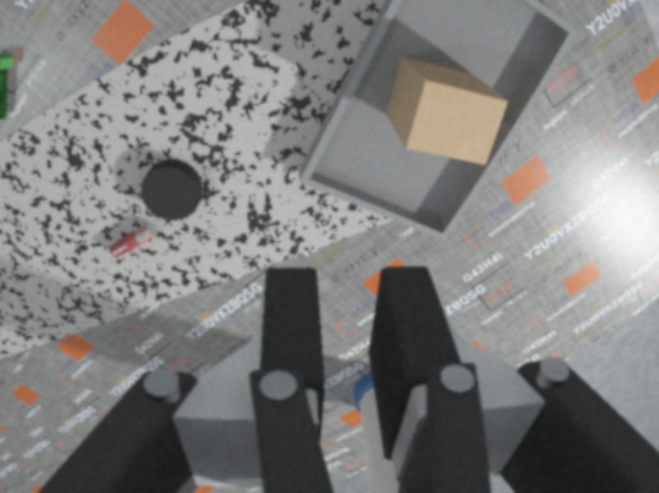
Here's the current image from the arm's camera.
* **the tray at (450, 36) forward distance from tips along the tool axis:** 29.0cm
* **measured fingertip distance to the cap at (172, 189):** 31.8cm
* **the box at (444, 111) L/R of the gripper:** right
* **remaining TCP advance to the bolt at (0, 82):** 27.7cm
* **the bolt at (0, 82) side relative to gripper (left/right):** left
